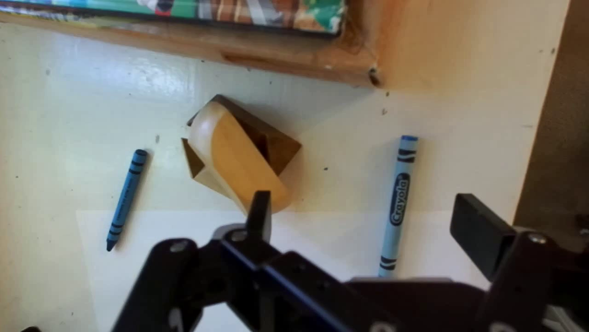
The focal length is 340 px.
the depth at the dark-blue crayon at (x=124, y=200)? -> Maybe 24.0 centimetres.
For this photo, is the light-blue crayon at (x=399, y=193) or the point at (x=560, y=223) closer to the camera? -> It's the light-blue crayon at (x=399, y=193).
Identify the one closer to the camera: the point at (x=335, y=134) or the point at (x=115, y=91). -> That's the point at (x=335, y=134).
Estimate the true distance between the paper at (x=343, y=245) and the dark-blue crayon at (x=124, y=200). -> Estimated: 15.7 centimetres.
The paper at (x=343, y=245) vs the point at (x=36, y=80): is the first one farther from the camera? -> no
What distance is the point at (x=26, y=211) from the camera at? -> Its depth is about 28.5 centimetres.
